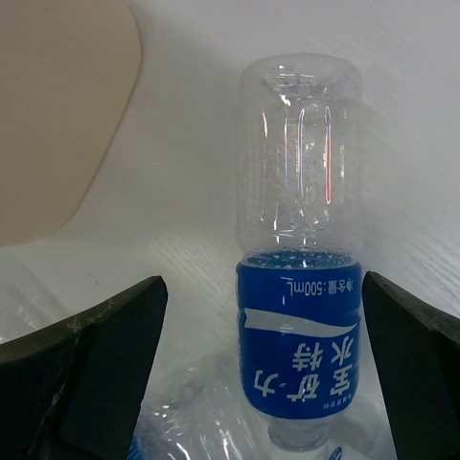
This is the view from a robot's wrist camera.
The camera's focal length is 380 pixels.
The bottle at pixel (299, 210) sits 3 in from the gripper's fingertips.
